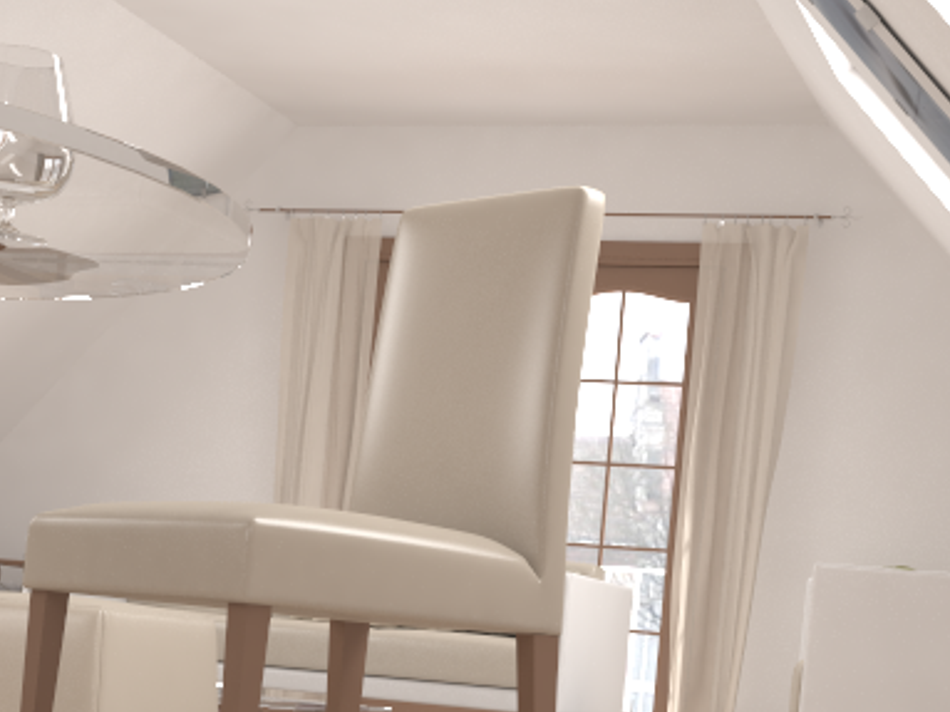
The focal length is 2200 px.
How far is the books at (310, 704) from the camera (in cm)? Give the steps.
Edges: (262, 699), (370, 709)
True size ≈ 29.4 cm
Apparent size = √((370 − 262)² + (709 − 699)²) = 108 px
Distance = focal length × true size ÷ apparent size = 2200 × 29.4 ÷ 108 = 598.9 cm
